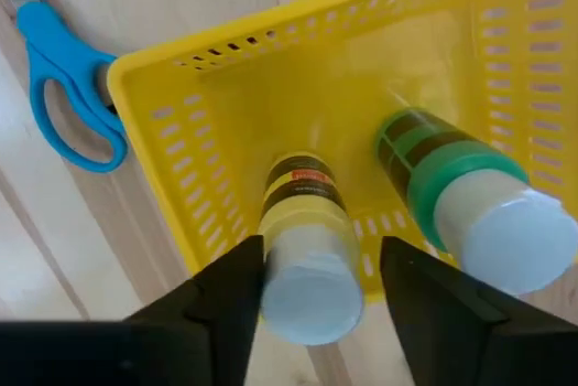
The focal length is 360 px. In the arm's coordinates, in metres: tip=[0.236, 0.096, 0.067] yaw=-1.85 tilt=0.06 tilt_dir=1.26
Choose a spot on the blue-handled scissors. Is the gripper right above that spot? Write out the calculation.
Blue-handled scissors: at (65, 61)
Where the gripper would land: (324, 250)
Error right in the picture ~ -0.116 m
Error up in the picture ~ 0.054 m
Picture right, in the arm's axes = (cos(yaw), sin(yaw)) = (cos(-1.85), sin(-1.85)) = (-0.276, -0.961)
Picture up, in the arm's axes = (-sin(yaw), cos(yaw)) = (0.961, -0.276)
Move = error right * picture right + error up * picture up = -0.116 * (-0.276, -0.961) + 0.054 * (0.961, -0.276) = (0.084, 0.097) m
Target = tip + move = (0.236, 0.096) + (0.084, 0.097) = (0.320, 0.193) m
Length of the move = sqrt(0.084**2 + 0.097**2) = 0.128 m
Lined up (within 0.02 m)? 0.128 >= 0.02, so no
